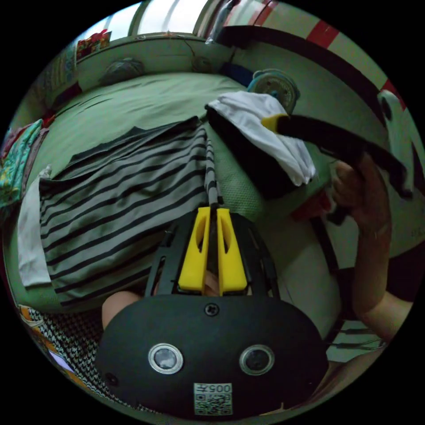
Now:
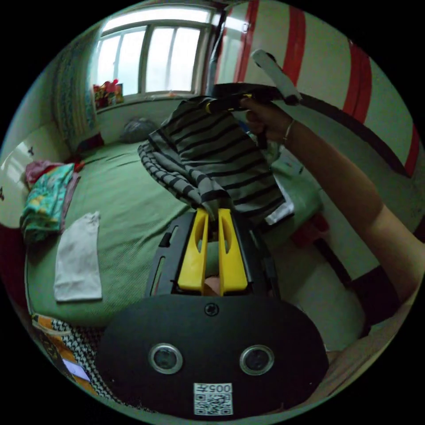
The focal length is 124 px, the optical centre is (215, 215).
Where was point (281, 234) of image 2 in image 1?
[291, 204]
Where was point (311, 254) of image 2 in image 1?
[305, 231]
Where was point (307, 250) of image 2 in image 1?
[302, 226]
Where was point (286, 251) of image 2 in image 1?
[281, 222]
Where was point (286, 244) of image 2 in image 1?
[282, 214]
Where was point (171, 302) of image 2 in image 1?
on the gripper
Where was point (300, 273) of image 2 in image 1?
[292, 250]
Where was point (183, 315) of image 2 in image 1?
on the gripper
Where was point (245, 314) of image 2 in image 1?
on the gripper
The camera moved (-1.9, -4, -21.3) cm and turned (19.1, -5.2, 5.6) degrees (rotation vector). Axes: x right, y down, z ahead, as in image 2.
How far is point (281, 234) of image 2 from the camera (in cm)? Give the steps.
In image 1: (291, 204)
Lens distortion: too large to triangulate
Depth ≈ 62.8 cm
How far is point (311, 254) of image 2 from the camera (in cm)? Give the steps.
In image 1: (305, 231)
Lens distortion: too large to triangulate
Depth ≈ 116.5 cm
